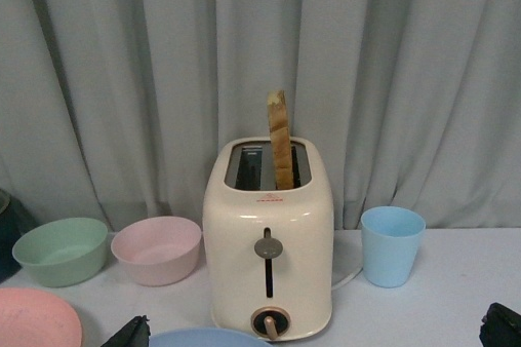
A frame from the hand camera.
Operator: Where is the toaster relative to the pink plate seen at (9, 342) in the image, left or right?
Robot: right
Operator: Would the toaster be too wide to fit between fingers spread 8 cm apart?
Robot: Yes
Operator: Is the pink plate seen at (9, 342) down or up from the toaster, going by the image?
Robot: down
